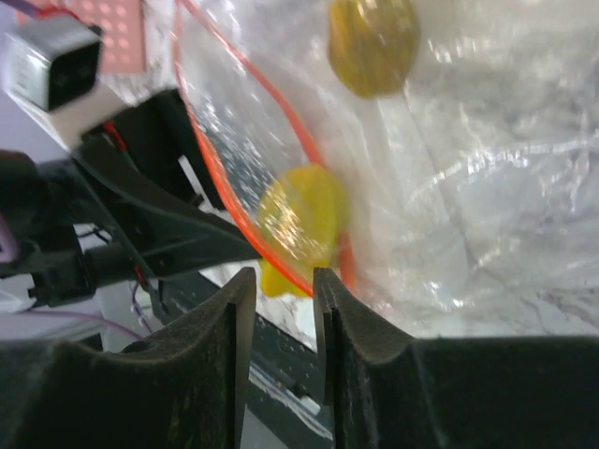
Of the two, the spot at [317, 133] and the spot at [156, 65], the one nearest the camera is the spot at [317, 133].
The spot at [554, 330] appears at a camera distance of 17 cm.
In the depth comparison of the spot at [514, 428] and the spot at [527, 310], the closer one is the spot at [514, 428].
